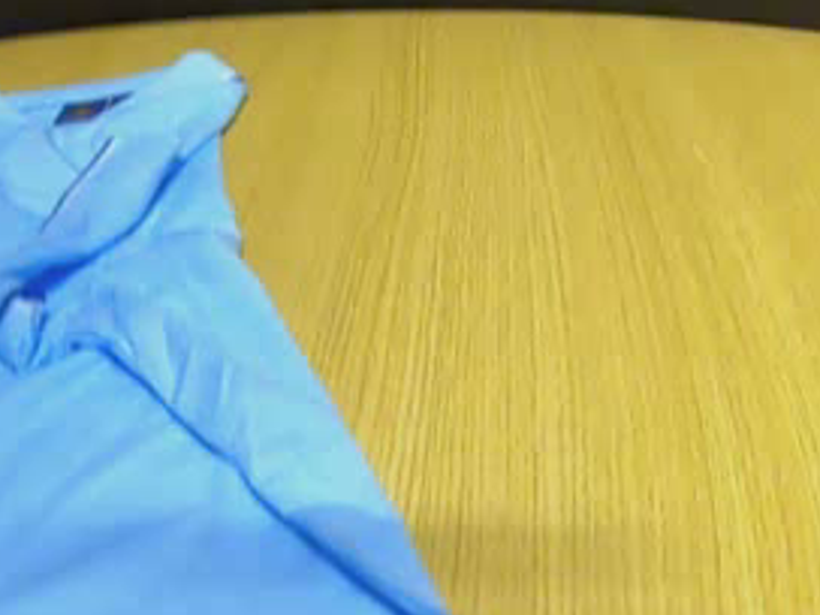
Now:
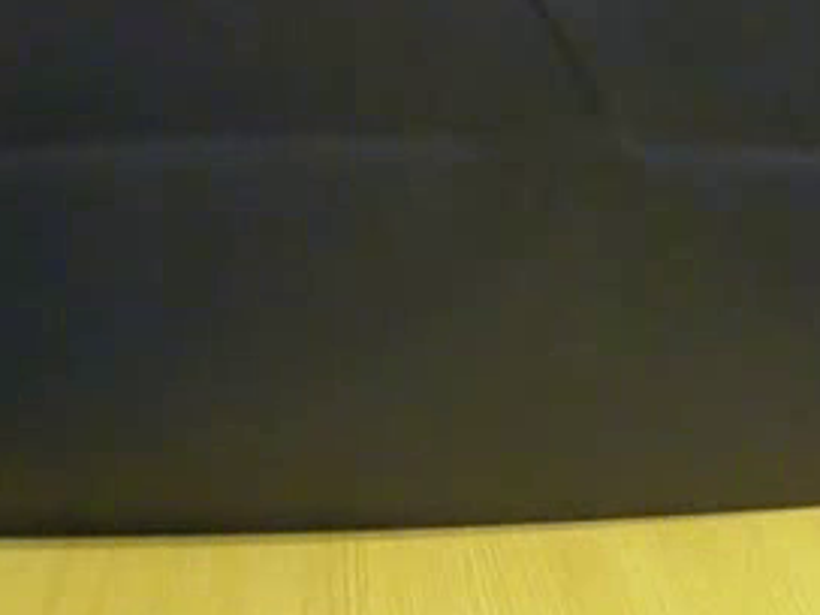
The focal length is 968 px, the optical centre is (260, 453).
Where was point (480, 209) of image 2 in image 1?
out of view
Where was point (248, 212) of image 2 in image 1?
out of view
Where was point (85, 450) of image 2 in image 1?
out of view
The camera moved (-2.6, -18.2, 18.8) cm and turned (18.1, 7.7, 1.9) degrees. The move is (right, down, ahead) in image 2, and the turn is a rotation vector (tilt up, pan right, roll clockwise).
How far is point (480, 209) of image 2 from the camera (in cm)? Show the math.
In image 1: out of view, so can't triangulate
Estimated depth ≈ 37.0 cm
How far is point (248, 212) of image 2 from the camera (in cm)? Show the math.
In image 1: out of view, so can't triangulate
Estimated depth ≈ 37.2 cm
